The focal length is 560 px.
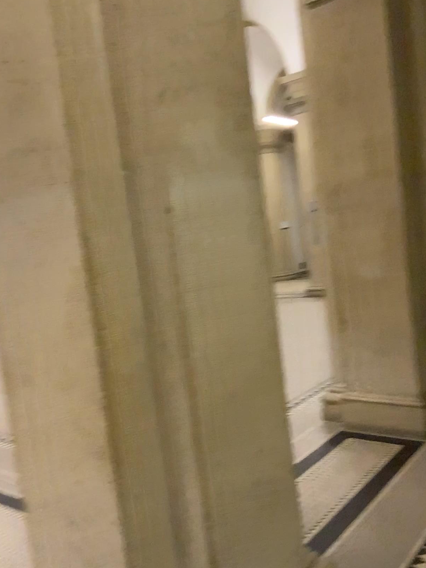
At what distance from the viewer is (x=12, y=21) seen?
1.71 metres

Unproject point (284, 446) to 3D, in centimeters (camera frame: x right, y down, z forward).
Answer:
(27, 63, 215)

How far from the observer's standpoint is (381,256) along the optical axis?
3.83 m

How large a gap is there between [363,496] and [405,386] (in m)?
1.08

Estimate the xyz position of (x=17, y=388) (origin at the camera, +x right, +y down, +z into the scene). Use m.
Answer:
(-0.69, 0.37, 1.97)

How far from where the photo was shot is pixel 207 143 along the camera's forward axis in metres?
1.86

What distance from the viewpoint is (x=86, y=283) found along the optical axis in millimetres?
1683

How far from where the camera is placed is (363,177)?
383 centimetres

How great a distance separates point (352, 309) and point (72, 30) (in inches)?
113

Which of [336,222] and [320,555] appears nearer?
[320,555]

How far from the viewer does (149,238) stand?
171cm

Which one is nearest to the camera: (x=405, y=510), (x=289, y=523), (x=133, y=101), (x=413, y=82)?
(x=133, y=101)

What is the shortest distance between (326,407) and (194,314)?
2.81 m

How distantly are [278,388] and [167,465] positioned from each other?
1.76 ft

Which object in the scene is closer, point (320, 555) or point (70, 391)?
point (70, 391)

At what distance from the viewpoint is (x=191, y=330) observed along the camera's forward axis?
1755 millimetres

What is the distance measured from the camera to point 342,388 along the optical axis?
417cm

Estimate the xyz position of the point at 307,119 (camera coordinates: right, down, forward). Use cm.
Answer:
(69, -120, 413)

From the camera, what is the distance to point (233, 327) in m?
1.93

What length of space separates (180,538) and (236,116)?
146 cm

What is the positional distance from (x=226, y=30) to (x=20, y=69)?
716mm

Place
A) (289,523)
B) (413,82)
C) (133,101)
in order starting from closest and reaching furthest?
(133,101), (289,523), (413,82)

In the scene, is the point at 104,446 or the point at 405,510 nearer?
the point at 104,446
